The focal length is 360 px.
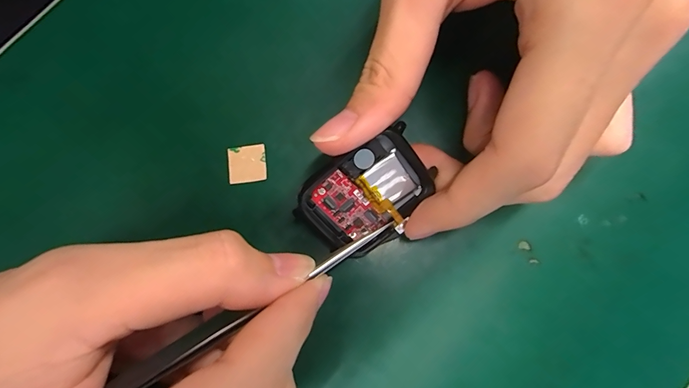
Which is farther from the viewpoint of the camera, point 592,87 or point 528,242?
point 528,242

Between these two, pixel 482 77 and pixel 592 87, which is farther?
pixel 482 77

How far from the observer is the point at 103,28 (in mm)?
161

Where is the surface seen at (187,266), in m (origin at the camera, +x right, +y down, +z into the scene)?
(-0.041, 0.019, 0.095)

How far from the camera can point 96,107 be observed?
0.508 ft

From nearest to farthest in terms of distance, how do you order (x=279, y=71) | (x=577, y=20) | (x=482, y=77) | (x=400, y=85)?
(x=577, y=20), (x=400, y=85), (x=482, y=77), (x=279, y=71)

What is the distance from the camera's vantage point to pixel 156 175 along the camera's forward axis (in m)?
0.15

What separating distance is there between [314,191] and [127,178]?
7.9 cm

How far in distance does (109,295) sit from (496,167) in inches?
4.11

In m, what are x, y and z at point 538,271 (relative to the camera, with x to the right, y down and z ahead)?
(0.075, 0.030, 0.141)

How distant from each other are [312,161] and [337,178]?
2.5 centimetres

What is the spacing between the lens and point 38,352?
81mm

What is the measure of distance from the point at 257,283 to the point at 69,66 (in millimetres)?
138

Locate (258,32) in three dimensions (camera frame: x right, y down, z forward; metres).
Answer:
(-0.039, -0.072, 0.162)

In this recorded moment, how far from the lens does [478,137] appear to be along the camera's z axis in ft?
0.45

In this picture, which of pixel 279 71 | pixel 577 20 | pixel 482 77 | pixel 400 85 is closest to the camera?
pixel 577 20

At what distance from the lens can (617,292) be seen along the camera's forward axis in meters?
0.14

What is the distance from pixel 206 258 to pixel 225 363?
1.09 inches

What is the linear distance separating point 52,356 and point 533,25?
0.452ft

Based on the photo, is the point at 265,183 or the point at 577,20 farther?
the point at 265,183

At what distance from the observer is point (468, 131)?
141mm

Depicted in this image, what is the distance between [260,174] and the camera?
0.15 m

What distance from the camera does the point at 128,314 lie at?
0.09 m
